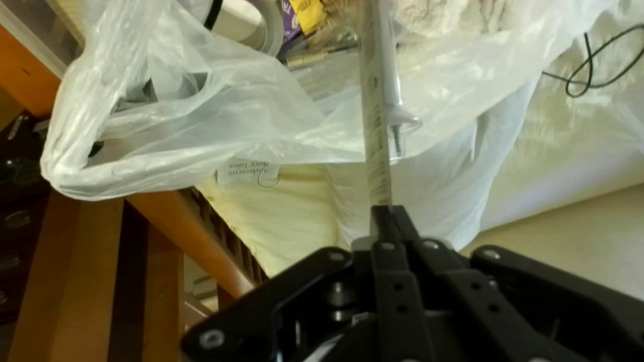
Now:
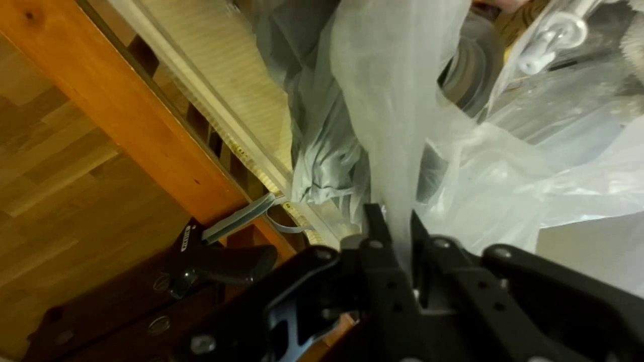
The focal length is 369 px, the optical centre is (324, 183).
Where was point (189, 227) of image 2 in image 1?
[21, 117]
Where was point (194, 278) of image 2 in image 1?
[18, 167]
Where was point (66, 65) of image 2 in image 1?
out of view
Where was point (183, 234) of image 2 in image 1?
[14, 122]
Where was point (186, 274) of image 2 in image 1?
[9, 162]
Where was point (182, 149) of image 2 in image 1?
[6, 34]
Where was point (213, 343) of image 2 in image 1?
on the gripper
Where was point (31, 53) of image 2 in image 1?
out of view
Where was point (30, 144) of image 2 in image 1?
out of view
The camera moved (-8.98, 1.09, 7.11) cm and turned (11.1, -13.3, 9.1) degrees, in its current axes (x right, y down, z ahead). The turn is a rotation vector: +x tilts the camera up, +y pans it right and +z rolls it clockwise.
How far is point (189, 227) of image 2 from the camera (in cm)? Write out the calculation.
In image 1: (21, 117)
Lens distortion: small
Corrected for the turn = (21, 117) rotated by (-11.1, 13.3, -9.1) degrees = (144, 229)
Parallax in x = 144 − 189 = -45 px
Pixels from centre = 144 − 324 = -180 px
Depth = (focal length × move right − pixels from centre × move ahead) / parallax = (369 × (-8.98) − (-180) × 7.11) / (-45) = (-3313.62 − (-1279.8)) / (-45) = -2033.82 / (-45) = 45.2 cm
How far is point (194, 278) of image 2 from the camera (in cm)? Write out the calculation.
In image 1: (18, 167)
Lens distortion: small
Corrected for the turn = (18, 167) rotated by (-11.1, 13.3, -9.1) degrees = (143, 273)
Parallax in x = 143 − 194 = -51 px
Pixels from centre = 143 − 324 = -181 px
Depth = (focal length × move right − pixels from centre × move ahead) / parallax = (369 × (-8.98) − (-181) × 7.11) / (-51) = (-3313.62 − (-1286.91)) / (-51) = -2026.71 / (-51) = 39.7 cm
